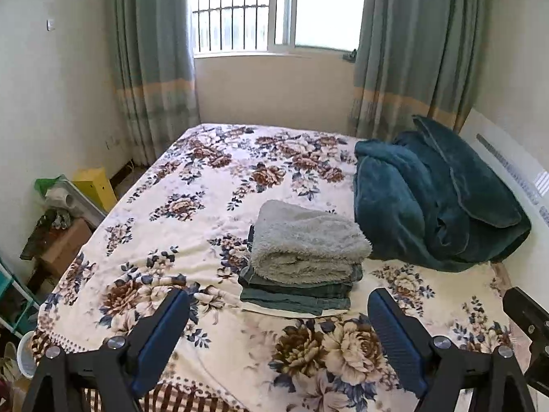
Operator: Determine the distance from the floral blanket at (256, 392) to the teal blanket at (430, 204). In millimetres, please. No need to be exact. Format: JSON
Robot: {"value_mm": 853}
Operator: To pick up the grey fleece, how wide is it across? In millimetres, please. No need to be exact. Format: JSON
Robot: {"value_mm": 282}
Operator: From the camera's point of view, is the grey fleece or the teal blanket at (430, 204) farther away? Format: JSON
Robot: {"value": "teal blanket"}
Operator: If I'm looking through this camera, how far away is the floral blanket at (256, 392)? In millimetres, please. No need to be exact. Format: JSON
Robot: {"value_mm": 508}
